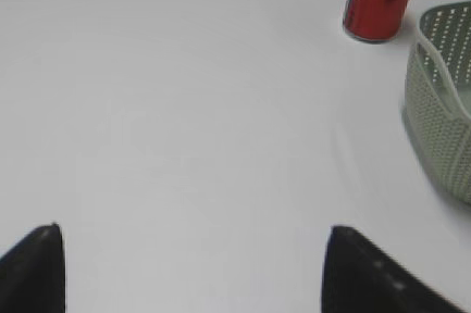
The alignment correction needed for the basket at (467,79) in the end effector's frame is 24.7 cm right and 5.7 cm down.
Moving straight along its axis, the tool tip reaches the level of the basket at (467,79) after 36.1 cm.
